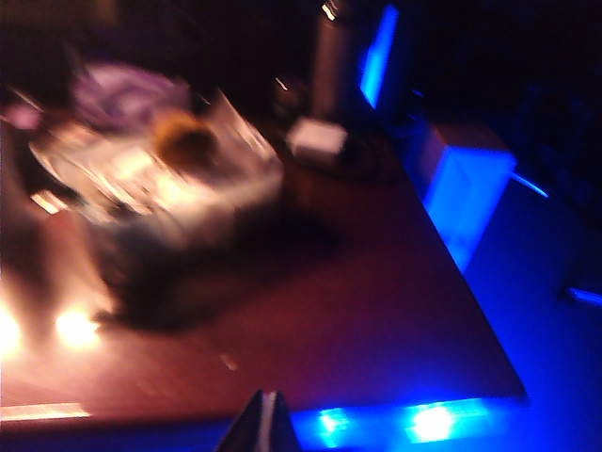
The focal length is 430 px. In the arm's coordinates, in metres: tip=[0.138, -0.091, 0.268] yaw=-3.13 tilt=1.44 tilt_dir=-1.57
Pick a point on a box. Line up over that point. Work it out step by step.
Box: pixel (160, 193)
Going straight down, the gripper lands: below the image
Error right in the image ≈ -0.145 m
Error up in the image ≈ 0.345 m
Image right, in the arm's axes = (cos(yaw), sin(yaw)) = (cos(-3.13), sin(-3.13)) = (-1.000, -0.012)
Image up, in the arm's axes = (-sin(yaw), cos(yaw)) = (0.012, -1.000)
Move = error right × image right + error up × image up = -0.145 × (-1.000, -0.012) + 0.345 × (0.012, -1.000) = (0.149, -0.343) m
New position = tip + move = (0.138, -0.091) + (0.149, -0.343) = (0.287, -0.434) m
Distance to move = √(0.149² + (-0.343)²) = 0.374 m
Lined up before the move (within 0.02 m)? 0.374 ≥ 0.02, so no
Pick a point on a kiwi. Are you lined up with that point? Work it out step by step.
Kiwi: pixel (183, 141)
Going straight down, the gripper lands: below the image
Error right in the image ≈ -0.124 m
Error up in the image ≈ 0.381 m
Image right, in the arm's axes = (cos(yaw), sin(yaw)) = (cos(-3.13), sin(-3.13)) = (-1.000, -0.012)
Image up, in the arm's axes = (-sin(yaw), cos(yaw)) = (0.012, -1.000)
Move = error right × image right + error up × image up = -0.124 × (-1.000, -0.012) + 0.381 × (0.012, -1.000) = (0.129, -0.380) m
New position = tip + move = (0.138, -0.091) + (0.129, -0.380) = (0.267, -0.471) m
Distance to move = √(0.129² + (-0.380)²) = 0.401 m
Lined up (within 0.02 m)? 0.401 ≥ 0.02, so no
